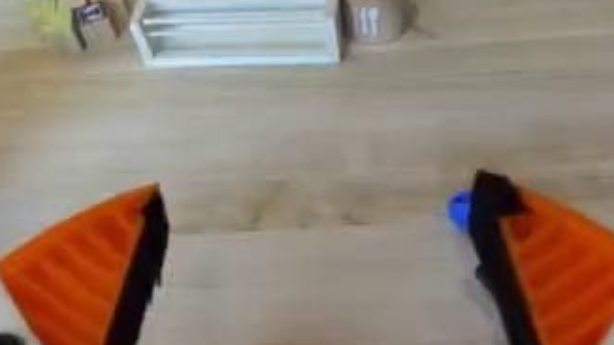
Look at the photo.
Taking depth into account, what's the distance between point (330, 6) and point (456, 12)? Answer in centimeters. Roughly is fine.
=> 13 cm.
From the camera, how far is point (330, 6)? Answer in centimeters. Roughly is fine.
=> 60 cm.
Tell me the distance between the camera and point (597, 123). Answer in centimeters. Roughly is fine.
=> 55 cm.
Give me the range from the camera to point (251, 97). Answer in centimeters. Roughly is fine.
=> 62 cm.
Could you estimate how far point (83, 125) is from the camera? Answer in centimeters. Roughly is fine.
=> 63 cm.
Is it more than 40 cm from the camera to point (456, 12)? Answer yes or no.
=> Yes.
How far is point (387, 89) from where the picture was taken? Answer in centimeters. Roughly is fine.
=> 60 cm.
